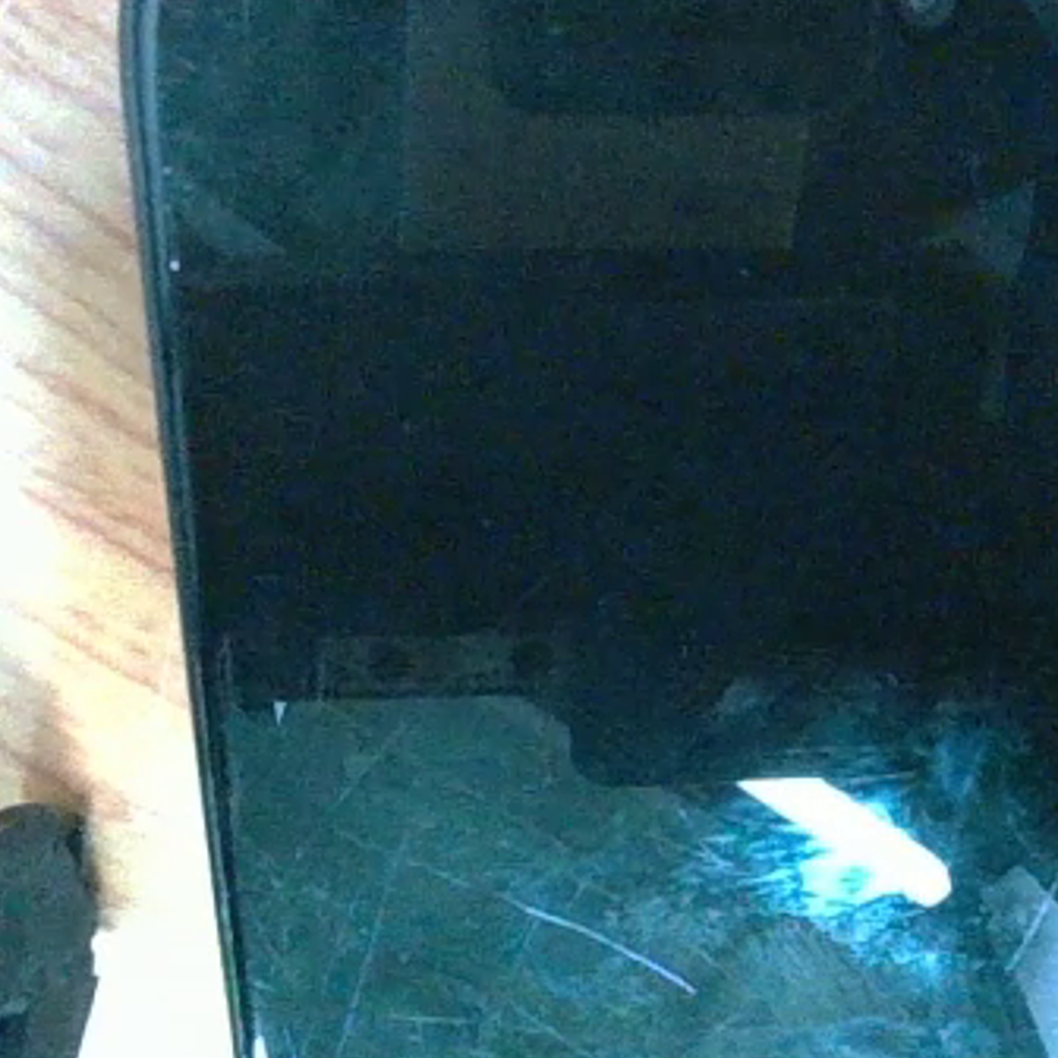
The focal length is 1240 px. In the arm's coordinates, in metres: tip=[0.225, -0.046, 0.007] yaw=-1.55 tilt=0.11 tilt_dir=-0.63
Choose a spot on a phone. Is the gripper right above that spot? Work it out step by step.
Phone: pixel (754, 284)
Where the gripper would land: (630, 879)
Gap right in the picture ≈ 0.007 m
Gap up in the picture ≈ 0.049 m
Picture right, in the arm's axes = (cos(yaw), sin(yaw)) = (cos(-1.55), sin(-1.55)) = (0.021, -1.000)
Picture up, in the arm's axes = (-sin(yaw), cos(yaw)) = (1.000, 0.021)
Move = gap right · picture right + gap up · picture up = 0.007 · (0.021, -1.000) + 0.049 · (1.000, 0.021) = (0.049, -0.006) m
Goal = tip + move = (0.225, -0.046) + (0.049, -0.006) = (0.274, -0.052) m
Distance to move = √(0.049² + (-0.006)²) = 0.049 m
Lined up (within 0.02 m)? 0.049 ≥ 0.02, so no
